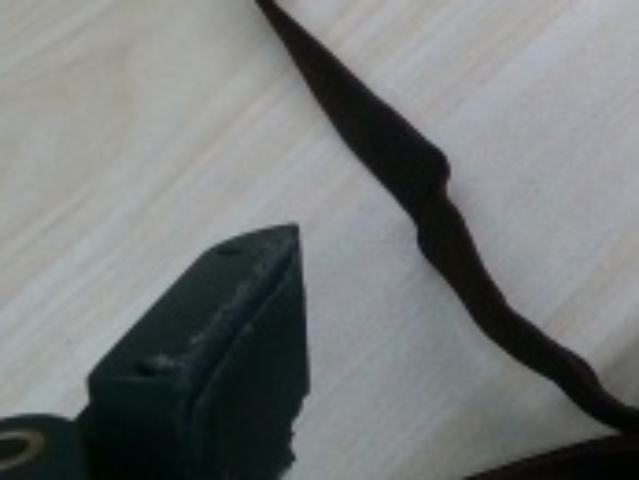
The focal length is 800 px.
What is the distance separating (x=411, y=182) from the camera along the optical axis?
0.508 feet

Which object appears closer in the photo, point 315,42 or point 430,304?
point 430,304

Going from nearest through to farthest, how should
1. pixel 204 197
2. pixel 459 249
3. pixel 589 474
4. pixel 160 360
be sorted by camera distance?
pixel 160 360
pixel 589 474
pixel 459 249
pixel 204 197

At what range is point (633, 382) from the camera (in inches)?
5.22

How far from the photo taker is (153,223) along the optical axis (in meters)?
0.168

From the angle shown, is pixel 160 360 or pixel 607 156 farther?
pixel 607 156

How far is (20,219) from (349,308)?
0.071m

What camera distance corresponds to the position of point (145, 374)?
7.4cm

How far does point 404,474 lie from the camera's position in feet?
0.452

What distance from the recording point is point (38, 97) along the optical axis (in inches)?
7.34

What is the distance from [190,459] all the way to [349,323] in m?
0.079

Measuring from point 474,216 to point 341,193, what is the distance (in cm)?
2.7

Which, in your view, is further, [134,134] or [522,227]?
[134,134]

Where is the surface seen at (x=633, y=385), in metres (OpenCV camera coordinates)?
(0.054, 0.026, 0.132)

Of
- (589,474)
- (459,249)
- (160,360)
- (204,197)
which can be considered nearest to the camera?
(160,360)

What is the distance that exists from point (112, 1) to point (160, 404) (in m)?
0.141

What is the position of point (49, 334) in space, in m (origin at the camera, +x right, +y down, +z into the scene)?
(-0.049, 0.018, 0.165)

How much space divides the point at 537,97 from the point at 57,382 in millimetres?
106

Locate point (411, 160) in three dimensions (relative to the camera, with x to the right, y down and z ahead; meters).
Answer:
(0.018, -0.015, 0.155)

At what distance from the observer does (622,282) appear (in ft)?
0.456

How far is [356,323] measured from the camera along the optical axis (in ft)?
0.491

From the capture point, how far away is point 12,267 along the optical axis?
172 mm

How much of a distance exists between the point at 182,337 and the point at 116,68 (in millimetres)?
120
